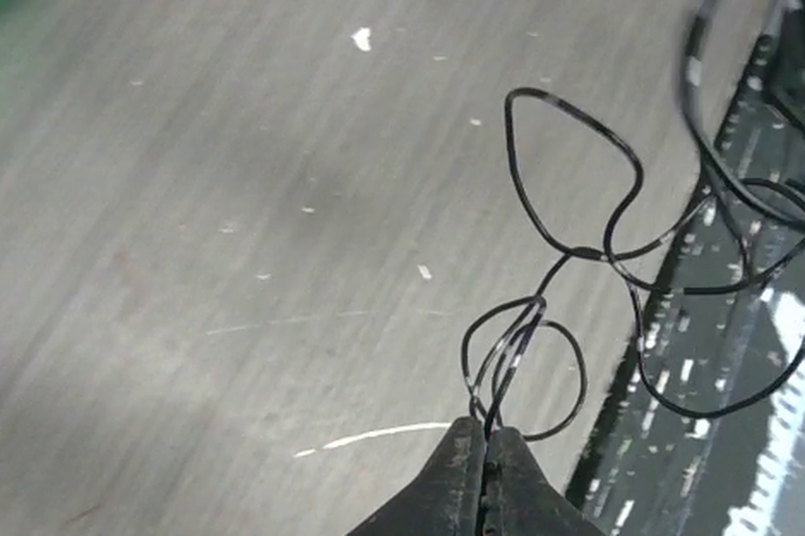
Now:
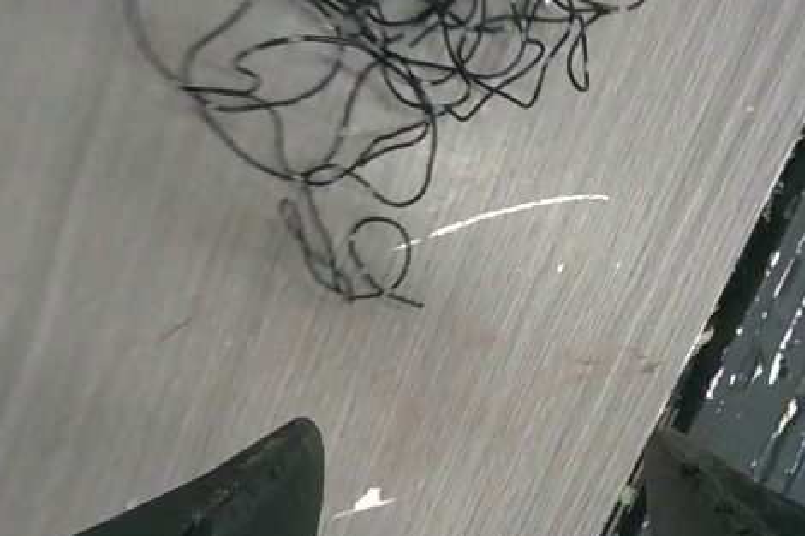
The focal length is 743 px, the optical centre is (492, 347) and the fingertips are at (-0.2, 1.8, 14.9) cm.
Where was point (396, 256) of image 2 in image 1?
[293, 462]
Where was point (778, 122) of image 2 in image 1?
[591, 380]
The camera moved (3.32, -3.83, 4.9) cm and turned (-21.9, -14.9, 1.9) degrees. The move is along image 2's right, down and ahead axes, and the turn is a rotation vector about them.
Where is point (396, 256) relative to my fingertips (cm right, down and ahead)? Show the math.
In image 1: (293, 462)
Lens distortion: small
Without the rotation = (293, 462) rotated by (21.9, 14.9, -1.9) degrees = (491, 177)
Disparity in x = 491 - 396 = 95 px
Pixels from centre = 491 - 492 = -1 px
Depth = (focal length · move right - pixels from centre · move ahead) / disparity = (743 · 3.32 - (-1) · 4.9) / 95 = (2466.76 - (-4.9)) / 95 = 2471.66 / 95 = 26.0 cm
Right of the camera = (x - centre x) · depth / focal length = (396 - 492) · 26.0 / 743 = -3.4 cm
Down from the camera = (y - centre y) · depth / focal length = (256 - 347) · 26.0 / 743 = -3.2 cm
From the fingertips = (right, down, depth) - fingertips = (-3.4, -3.2, 26.0) - (-0.2, 1.8, 14.9) = (-3.2, -5.0, 11.1) cm
Would closing now pinch that exact spot? no
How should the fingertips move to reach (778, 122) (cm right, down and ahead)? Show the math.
In image 1: (591, 380)
Lens distortion: small
Without the rotation = (591, 380) rotated by (21.9, 14.9, -1.9) degrees = (811, 68)
Disparity in y = 68 - 122 = -54 px
Pixels from centre = 68 - 347 = -279 px
Depth = (focal length · move down - pixels from centre · move ahead) / disparity = (743 · (-3.83) - (-279) · 4.9) / (-54) = (-2845.69 - (-1367.1)) / (-54) = -1478.59 / (-54) = 27.4 cm
Right of the camera = (x - centre x) · depth / focal length = (778 - 492) · 27.4 / 743 = 10.5 cm
Down from the camera = (y - centre y) · depth / focal length = (122 - 347) · 27.4 / 743 = -8.3 cm
From the fingertips = (right, down, depth) - fingertips = (10.5, -8.3, 27.4) - (-0.2, 1.8, 14.9) = (10.7, -10.1, 12.5) cm
Would closing now pinch that exact spot? no
